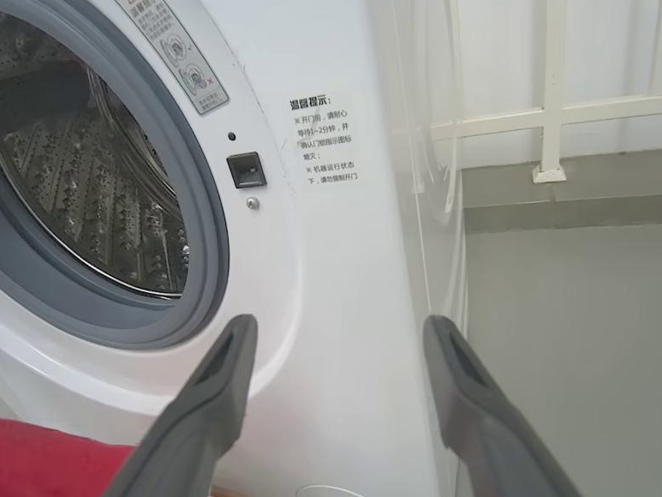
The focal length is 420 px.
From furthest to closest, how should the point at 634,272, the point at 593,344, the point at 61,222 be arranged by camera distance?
the point at 634,272 > the point at 593,344 > the point at 61,222

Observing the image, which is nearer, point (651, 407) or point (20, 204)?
point (20, 204)

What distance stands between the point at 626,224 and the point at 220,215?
3.014ft

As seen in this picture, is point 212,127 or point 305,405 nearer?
point 212,127

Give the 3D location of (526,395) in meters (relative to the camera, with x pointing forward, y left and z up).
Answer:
(0.594, -0.281, -0.211)

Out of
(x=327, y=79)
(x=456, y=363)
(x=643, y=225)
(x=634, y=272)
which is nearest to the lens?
(x=456, y=363)

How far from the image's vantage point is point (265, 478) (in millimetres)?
429

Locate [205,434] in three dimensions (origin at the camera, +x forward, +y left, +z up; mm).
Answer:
(69, 21, -31)

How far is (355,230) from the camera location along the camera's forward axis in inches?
9.48

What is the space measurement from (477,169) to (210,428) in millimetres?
1102

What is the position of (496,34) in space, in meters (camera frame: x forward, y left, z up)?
(0.853, -0.336, 0.434)

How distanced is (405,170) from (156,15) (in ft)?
0.528

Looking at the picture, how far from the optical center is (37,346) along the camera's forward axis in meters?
0.466

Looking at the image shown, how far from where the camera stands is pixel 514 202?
936mm

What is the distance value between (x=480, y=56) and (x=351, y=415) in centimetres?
82.7

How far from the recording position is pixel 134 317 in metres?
0.440

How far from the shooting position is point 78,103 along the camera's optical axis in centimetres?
59.3

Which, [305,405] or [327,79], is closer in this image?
[327,79]

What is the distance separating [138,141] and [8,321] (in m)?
0.321

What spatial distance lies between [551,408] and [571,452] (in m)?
0.069

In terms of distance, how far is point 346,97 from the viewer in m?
0.204

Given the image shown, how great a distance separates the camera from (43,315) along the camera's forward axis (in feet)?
1.412

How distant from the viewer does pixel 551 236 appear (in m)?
0.921
